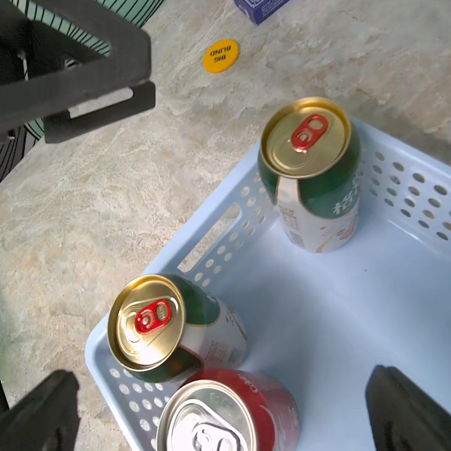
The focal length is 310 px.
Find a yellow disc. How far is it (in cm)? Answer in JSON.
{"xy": [222, 55], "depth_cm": 45.0}
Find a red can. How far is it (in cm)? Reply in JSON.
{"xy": [231, 426], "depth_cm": 15.6}
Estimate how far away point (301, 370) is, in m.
0.254
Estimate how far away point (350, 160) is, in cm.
19.0
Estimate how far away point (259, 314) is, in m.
0.283
